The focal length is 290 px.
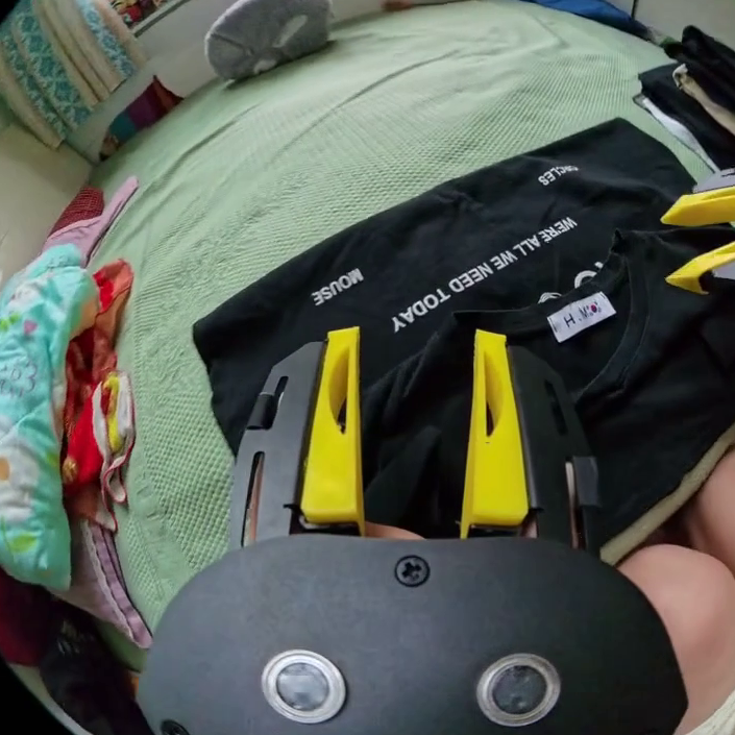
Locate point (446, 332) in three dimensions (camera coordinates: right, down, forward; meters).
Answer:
(0.057, -0.026, 0.204)

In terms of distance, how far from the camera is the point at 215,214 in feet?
1.19

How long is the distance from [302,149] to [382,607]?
468mm

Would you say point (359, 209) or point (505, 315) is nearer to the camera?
point (505, 315)

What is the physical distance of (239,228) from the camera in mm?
327

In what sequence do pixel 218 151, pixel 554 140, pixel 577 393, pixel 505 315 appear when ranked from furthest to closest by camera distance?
pixel 218 151, pixel 554 140, pixel 505 315, pixel 577 393

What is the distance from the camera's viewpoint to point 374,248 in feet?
0.80

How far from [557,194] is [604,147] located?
126mm

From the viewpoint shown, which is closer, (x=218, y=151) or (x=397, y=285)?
(x=397, y=285)

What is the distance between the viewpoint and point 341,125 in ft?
1.11

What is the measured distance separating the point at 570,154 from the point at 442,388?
1.023 ft

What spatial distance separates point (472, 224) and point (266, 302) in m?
0.20

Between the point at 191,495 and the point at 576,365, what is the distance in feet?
1.20

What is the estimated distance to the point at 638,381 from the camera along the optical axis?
16.1 centimetres

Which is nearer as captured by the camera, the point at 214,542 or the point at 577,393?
the point at 577,393

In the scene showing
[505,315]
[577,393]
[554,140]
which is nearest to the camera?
[577,393]

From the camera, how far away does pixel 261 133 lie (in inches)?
16.00

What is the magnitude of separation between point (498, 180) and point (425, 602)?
12.84 inches

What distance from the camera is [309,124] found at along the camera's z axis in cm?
36.3

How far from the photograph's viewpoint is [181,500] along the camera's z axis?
0.26 m

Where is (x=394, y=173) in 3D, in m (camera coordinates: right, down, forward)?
(0.023, -0.211, 0.276)

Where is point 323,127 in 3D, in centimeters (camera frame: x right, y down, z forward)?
(-8.0, -35.2, 34.8)

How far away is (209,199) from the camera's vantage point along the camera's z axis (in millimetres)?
387
